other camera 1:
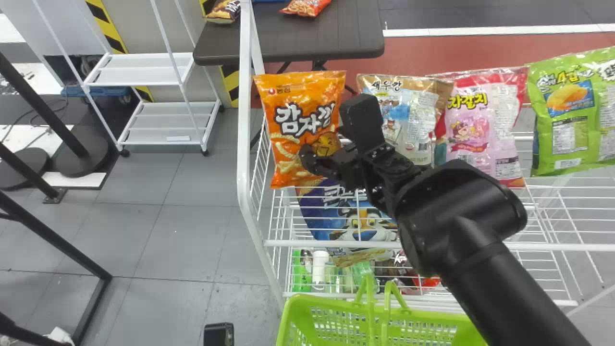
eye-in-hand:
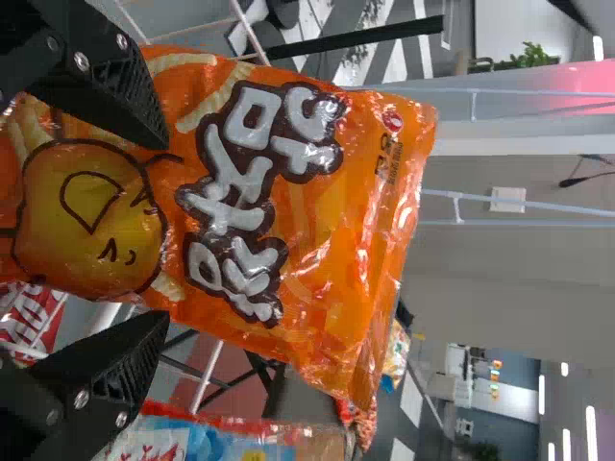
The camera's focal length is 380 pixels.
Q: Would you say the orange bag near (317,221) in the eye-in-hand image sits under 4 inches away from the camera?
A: No
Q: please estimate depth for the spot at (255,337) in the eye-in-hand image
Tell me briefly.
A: 6.6 inches from the camera.
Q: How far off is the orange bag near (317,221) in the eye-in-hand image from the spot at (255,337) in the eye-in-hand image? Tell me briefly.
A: Estimated: 2.3 inches.
